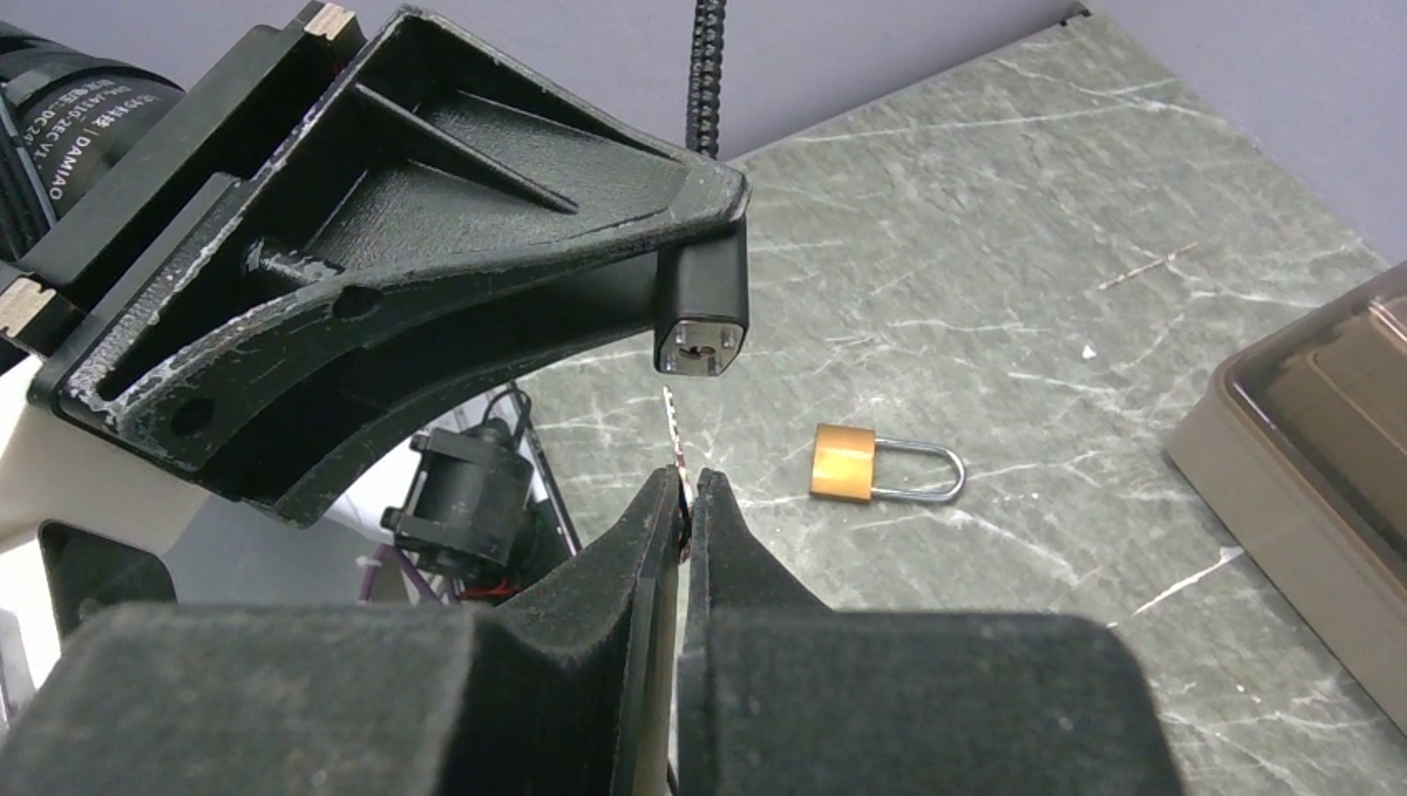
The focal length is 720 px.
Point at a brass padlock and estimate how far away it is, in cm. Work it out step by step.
Location: (842, 463)
Endpoints: (885, 498), (893, 439)
Size in pixels = √((893 - 885)² + (498 - 439)²) = 60 px
Actual size ≈ 4.7 cm
Depth = focal length · actual size / size in pixels = 720 · 4.7 / 60 = 56.4 cm
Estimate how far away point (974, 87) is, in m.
0.722
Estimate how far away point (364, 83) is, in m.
0.144
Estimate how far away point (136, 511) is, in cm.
15.3
